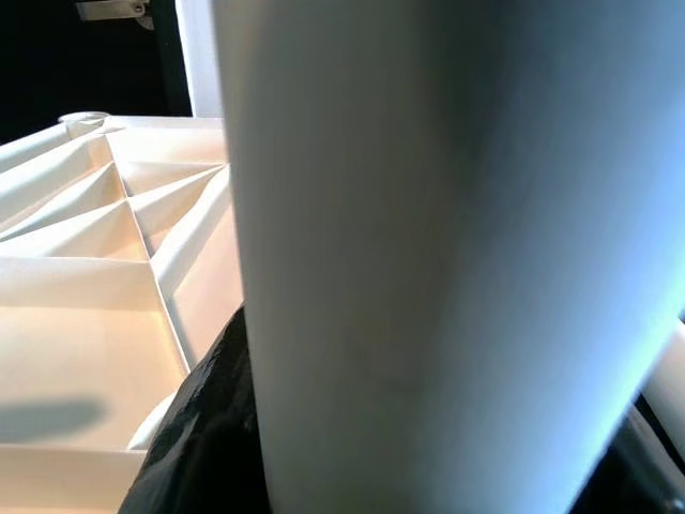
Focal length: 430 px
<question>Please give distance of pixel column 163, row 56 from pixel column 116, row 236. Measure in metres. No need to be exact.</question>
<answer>0.37</answer>
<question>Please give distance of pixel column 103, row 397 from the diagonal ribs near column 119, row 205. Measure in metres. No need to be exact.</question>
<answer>0.15</answer>
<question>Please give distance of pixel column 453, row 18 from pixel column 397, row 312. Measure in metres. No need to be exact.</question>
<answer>0.03</answer>
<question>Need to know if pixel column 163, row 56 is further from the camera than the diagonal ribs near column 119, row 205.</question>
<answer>Yes.</answer>
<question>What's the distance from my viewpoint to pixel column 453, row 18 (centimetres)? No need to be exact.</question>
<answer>4</answer>
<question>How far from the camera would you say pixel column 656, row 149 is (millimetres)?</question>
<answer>44</answer>
